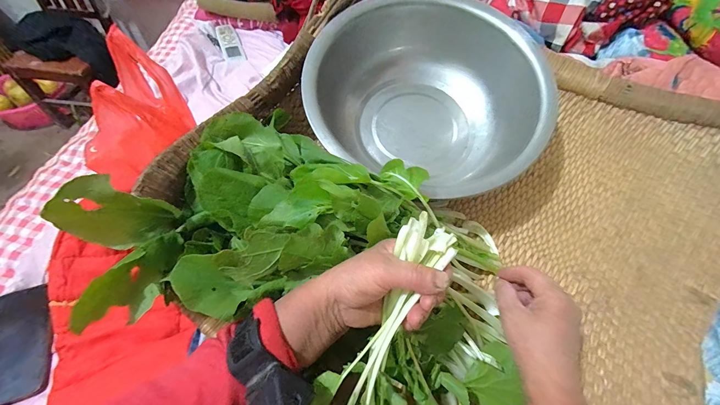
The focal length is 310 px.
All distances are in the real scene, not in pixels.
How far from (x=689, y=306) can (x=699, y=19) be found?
2.183 feet

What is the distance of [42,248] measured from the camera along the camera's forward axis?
522 millimetres

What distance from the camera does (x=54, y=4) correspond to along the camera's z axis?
1204 millimetres

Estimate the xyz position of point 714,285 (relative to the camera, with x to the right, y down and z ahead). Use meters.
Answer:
(0.413, 0.097, 0.360)

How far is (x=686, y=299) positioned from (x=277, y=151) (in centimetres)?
50.4

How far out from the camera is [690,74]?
0.573 m

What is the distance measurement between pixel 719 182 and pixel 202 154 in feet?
2.122

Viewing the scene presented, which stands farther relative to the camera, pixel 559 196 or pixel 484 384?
pixel 559 196

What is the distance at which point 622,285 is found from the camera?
386 millimetres

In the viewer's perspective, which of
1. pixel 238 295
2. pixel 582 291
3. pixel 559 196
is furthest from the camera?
pixel 559 196

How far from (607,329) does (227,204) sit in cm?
45.2

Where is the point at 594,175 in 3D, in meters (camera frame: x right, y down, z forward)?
(0.353, -0.040, 0.465)

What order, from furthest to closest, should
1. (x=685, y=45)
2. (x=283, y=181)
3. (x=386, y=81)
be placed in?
1. (x=685, y=45)
2. (x=386, y=81)
3. (x=283, y=181)

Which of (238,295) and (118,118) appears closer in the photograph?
(238,295)

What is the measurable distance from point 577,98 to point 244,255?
0.548 metres

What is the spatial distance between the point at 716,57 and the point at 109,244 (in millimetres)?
1072

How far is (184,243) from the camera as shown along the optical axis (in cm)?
31.6

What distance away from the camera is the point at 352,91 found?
499 mm

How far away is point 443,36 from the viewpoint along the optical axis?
1.588 ft

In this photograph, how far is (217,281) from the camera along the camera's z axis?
0.936ft

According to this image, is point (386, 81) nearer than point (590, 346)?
No

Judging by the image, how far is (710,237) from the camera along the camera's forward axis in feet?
1.254

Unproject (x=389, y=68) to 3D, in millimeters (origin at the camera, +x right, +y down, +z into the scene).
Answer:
(49, -221, 510)
